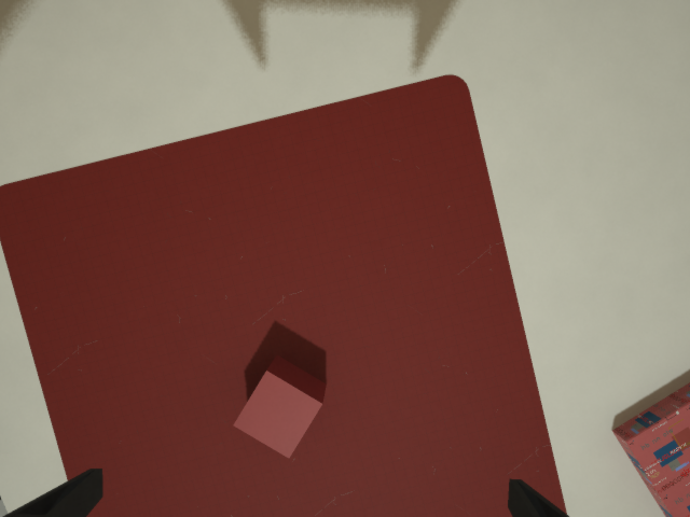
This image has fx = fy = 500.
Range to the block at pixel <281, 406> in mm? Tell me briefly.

Approximately 378 mm.

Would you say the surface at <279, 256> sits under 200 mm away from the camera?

No.

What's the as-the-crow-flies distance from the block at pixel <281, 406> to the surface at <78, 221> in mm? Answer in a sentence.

I get 232 mm.

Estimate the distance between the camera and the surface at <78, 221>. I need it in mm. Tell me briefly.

About 425 mm.

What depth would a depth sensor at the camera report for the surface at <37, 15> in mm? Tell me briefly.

Approximately 418 mm.

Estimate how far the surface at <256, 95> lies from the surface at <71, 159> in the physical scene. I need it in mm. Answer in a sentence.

It's about 163 mm.

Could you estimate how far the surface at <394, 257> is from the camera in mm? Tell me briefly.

Maybe 420 mm.

